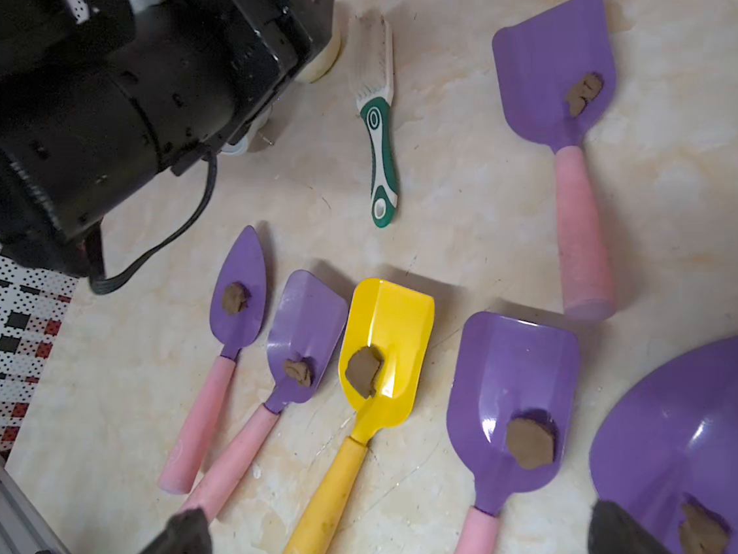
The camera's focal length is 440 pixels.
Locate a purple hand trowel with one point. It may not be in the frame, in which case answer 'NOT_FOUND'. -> 511,396
